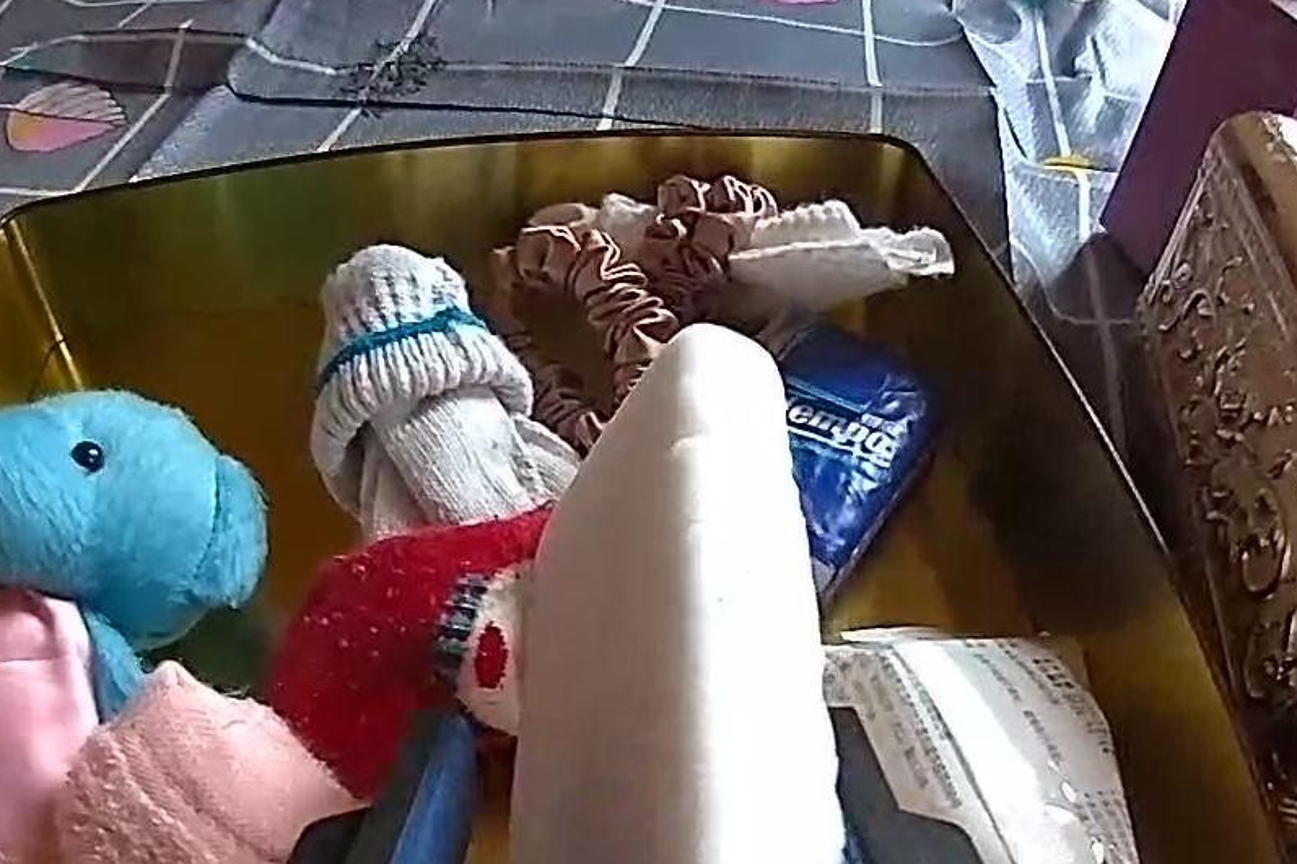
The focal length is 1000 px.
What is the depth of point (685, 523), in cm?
11.4
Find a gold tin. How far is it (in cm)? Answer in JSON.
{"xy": [5, 340], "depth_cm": 25.8}
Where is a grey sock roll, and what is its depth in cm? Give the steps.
Location: (412, 389)
Endpoints: (313, 460), (506, 345)
Size in pixels = sqrt((506 - 313)^2 + (460 - 345)^2) = 225 px
Physical size ≈ 5.2 cm
Distance from the camera = focal length * physical size / size in pixels = 1000 * 5.2 / 225 = 23.1 cm
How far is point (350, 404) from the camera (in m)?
0.219
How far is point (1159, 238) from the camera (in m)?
0.319
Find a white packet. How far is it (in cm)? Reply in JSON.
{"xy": [1014, 763], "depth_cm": 15.8}
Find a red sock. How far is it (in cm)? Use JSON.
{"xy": [396, 650], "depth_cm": 16.3}
